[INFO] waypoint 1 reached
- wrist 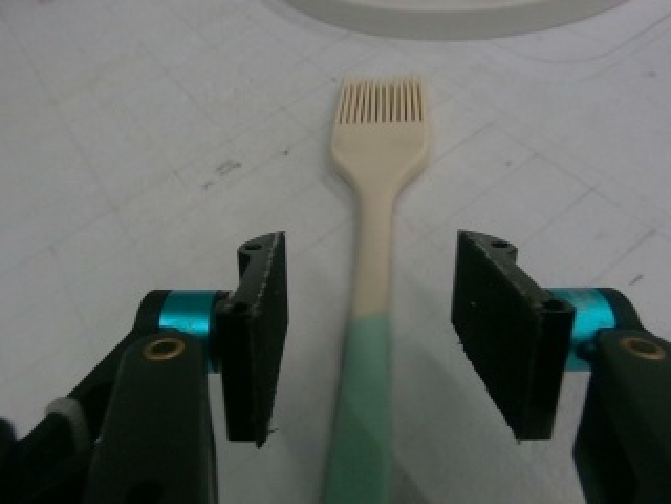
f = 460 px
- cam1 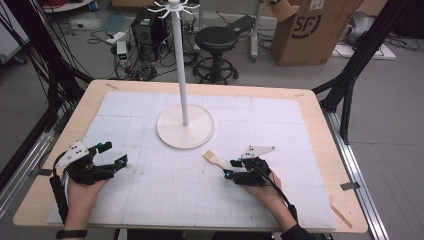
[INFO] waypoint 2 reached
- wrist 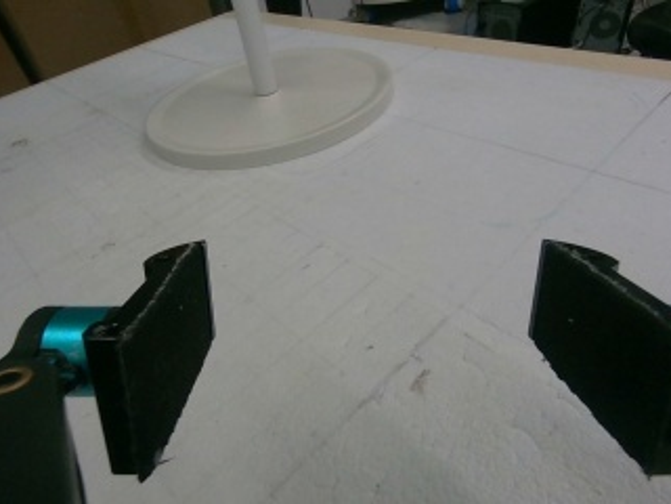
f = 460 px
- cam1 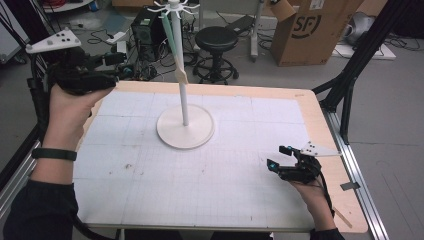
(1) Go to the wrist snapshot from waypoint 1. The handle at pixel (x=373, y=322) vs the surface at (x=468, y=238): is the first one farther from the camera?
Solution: yes
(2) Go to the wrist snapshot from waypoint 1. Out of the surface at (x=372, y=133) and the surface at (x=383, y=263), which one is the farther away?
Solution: the surface at (x=372, y=133)
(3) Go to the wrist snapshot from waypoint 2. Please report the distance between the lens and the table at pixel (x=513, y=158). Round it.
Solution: ~27 centimetres
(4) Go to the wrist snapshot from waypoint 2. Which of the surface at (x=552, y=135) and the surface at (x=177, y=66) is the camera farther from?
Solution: the surface at (x=177, y=66)
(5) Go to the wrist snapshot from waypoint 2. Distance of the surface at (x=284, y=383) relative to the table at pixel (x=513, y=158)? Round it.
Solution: ~19 centimetres
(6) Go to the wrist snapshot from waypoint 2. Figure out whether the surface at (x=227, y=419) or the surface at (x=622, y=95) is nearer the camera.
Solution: the surface at (x=227, y=419)
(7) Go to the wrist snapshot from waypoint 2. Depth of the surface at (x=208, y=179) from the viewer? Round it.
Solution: ~31 centimetres
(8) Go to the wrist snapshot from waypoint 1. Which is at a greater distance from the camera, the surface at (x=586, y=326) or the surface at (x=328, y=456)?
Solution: the surface at (x=328, y=456)
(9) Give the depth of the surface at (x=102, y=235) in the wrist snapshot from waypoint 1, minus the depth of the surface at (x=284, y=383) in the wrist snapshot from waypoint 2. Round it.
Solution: -3 centimetres
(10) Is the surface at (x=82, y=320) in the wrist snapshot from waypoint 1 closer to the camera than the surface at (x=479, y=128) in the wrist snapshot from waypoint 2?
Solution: yes
